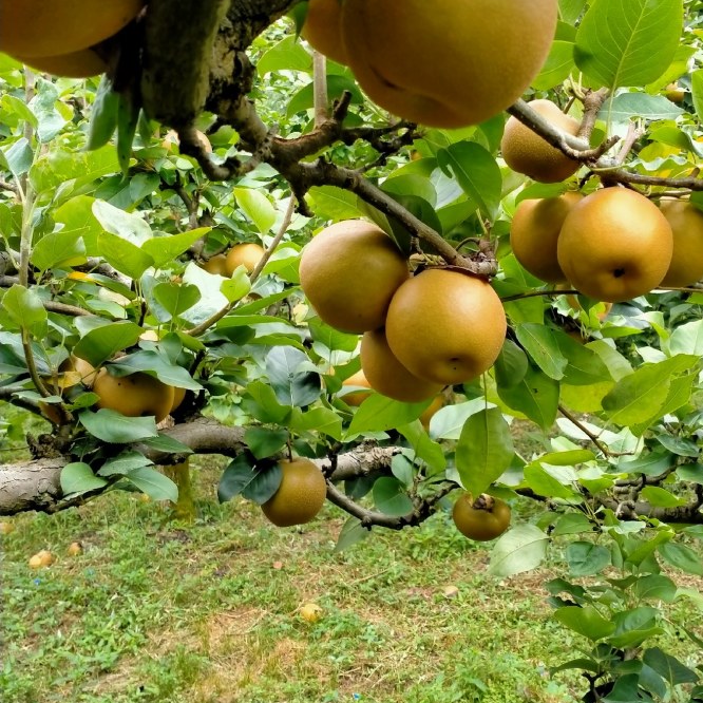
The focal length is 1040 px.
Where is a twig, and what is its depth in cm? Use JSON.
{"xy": [252, 277], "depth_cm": 114.6}
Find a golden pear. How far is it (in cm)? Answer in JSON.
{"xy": [449, 17], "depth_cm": 48.3}
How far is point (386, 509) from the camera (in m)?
1.288
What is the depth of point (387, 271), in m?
0.707
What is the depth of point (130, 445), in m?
1.068
